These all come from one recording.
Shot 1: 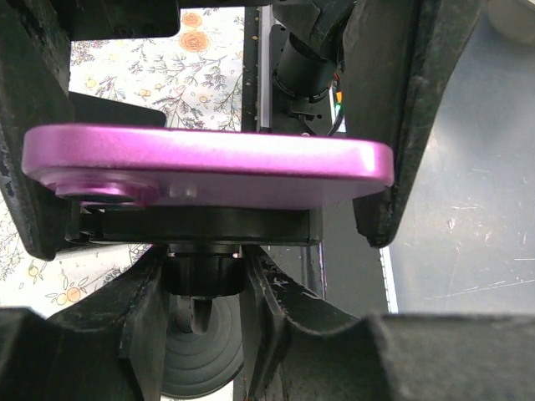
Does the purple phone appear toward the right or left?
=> Left
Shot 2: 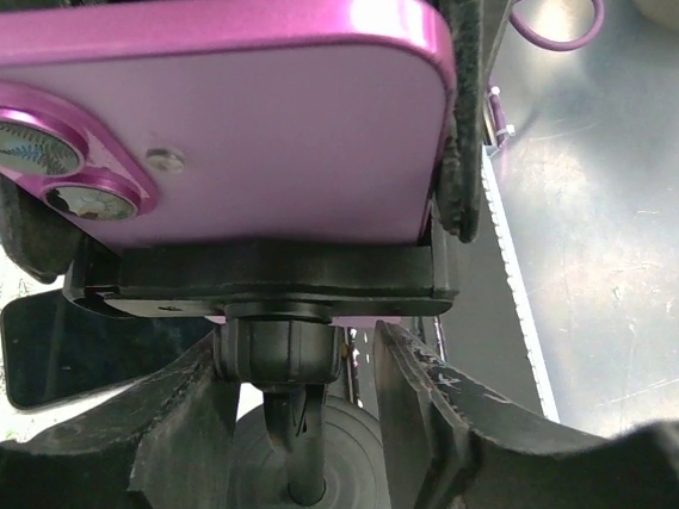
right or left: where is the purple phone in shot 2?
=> Left
